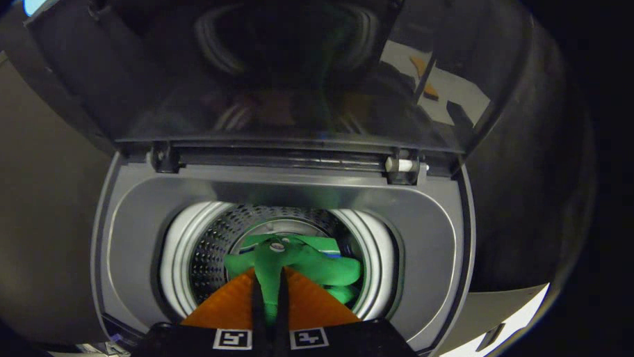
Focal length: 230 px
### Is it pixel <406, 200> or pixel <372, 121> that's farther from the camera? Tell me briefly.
pixel <406, 200>

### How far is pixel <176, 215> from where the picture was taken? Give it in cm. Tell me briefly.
Looks like 23.3 centimeters.

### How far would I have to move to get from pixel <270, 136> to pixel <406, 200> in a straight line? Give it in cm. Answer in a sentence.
I get 14.9 centimeters.

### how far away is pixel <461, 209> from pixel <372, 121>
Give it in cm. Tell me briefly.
Just about 15.6 centimeters.

